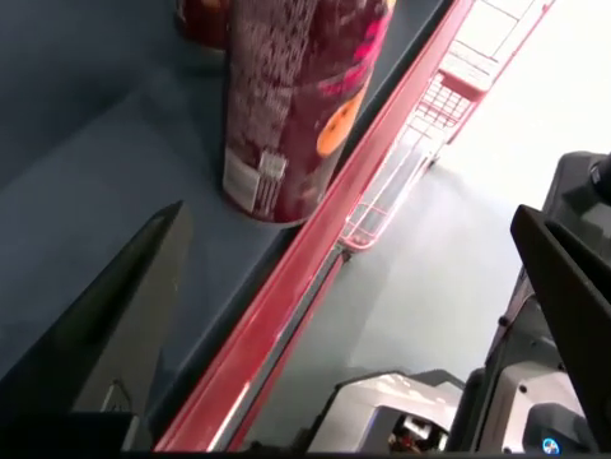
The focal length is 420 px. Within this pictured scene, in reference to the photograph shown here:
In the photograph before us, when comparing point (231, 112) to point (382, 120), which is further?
point (382, 120)

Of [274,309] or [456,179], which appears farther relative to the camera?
[456,179]

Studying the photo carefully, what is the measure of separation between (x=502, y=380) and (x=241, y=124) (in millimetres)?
372

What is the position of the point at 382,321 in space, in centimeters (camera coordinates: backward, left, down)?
(-126.7, -23.9, 28.6)

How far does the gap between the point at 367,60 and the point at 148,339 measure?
134 mm

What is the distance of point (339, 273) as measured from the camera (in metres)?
1.297

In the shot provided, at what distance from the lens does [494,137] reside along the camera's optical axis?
1801 millimetres

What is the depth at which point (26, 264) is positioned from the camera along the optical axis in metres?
0.204

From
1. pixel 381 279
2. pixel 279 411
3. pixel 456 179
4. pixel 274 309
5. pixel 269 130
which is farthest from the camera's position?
pixel 456 179

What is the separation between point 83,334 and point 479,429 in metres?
0.429

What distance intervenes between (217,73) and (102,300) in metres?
0.244

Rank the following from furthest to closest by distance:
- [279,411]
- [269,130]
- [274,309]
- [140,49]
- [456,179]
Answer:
[456,179] > [279,411] > [140,49] > [274,309] > [269,130]

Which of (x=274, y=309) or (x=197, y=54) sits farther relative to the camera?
(x=197, y=54)

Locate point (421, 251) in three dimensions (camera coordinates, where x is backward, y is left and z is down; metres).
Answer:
(-1.433, -0.408, 0.080)

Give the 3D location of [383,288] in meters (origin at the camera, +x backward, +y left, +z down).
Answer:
(-1.321, -0.253, 0.191)

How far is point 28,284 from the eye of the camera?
0.199 metres

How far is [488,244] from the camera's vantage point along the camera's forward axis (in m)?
1.521

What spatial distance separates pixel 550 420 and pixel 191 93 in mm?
417

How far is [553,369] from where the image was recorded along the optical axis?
1.316ft

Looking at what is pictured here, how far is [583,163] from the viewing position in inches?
21.22

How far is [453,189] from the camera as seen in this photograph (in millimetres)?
1615

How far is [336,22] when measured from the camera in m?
0.146

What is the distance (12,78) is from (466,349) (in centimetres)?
133.5
